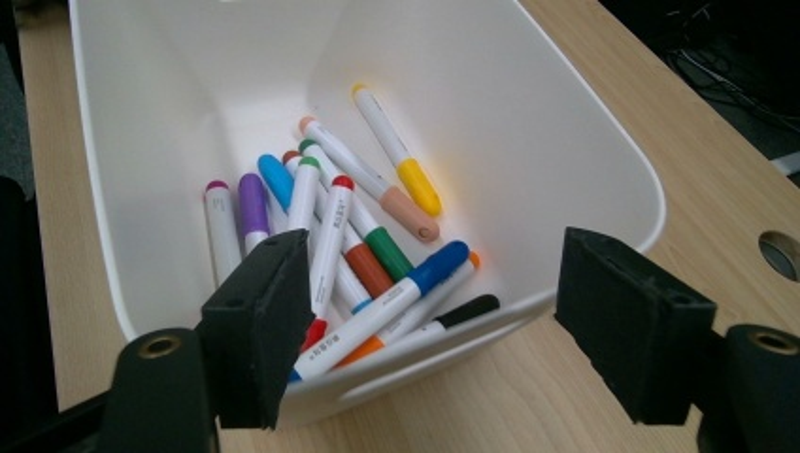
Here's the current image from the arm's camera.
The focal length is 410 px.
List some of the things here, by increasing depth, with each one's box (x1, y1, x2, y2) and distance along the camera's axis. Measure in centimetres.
1. pink marker: [302, 176, 355, 351], 24.4 cm
2. orange marker: [338, 251, 479, 366], 24.6 cm
3. brown marker: [343, 242, 394, 298], 25.1 cm
4. blue marker: [291, 242, 470, 381], 25.1 cm
5. black marker: [394, 294, 500, 345], 25.2 cm
6. green marker: [298, 140, 413, 283], 25.7 cm
7. pink marker: [204, 179, 242, 287], 26.2 cm
8. purple marker: [238, 174, 270, 255], 26.5 cm
9. white plastic bin: [72, 0, 666, 427], 27.0 cm
10. blue marker: [258, 155, 294, 211], 27.2 cm
11. yellow marker: [351, 83, 442, 215], 29.4 cm

